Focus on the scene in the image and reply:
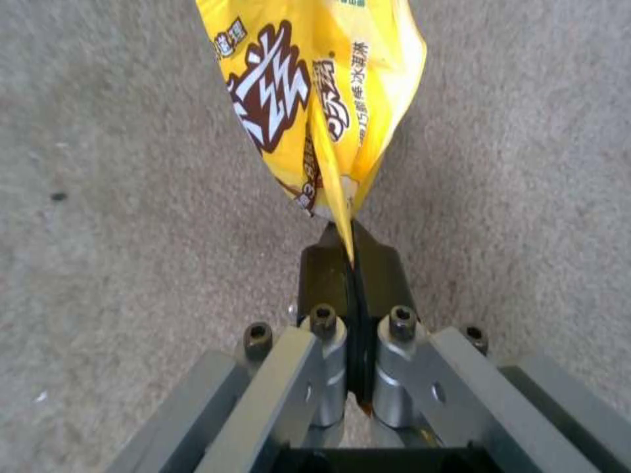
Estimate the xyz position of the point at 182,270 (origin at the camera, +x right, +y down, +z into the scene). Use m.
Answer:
(-0.065, 0.013, 0.154)

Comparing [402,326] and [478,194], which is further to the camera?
[478,194]

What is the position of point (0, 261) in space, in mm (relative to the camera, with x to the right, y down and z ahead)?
(-147, 9, 147)

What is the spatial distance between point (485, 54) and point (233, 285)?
15.8 cm

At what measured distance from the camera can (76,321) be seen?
149 millimetres

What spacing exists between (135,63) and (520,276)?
21.0 centimetres

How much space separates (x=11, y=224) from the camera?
148mm

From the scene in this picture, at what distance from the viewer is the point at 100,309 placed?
0.150 meters

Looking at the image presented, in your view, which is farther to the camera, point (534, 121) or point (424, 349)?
point (534, 121)

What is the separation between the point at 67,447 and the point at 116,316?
0.050 metres

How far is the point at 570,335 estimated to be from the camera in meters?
0.164

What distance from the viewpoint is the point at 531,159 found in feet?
0.545

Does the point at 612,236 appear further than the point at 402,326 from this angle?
Yes

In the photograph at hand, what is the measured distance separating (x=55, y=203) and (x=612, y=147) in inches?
11.22

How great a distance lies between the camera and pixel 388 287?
109 millimetres

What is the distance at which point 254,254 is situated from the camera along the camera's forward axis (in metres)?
0.157

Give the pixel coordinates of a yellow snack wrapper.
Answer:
(316,98)

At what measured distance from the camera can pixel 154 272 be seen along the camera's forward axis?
15.3 centimetres
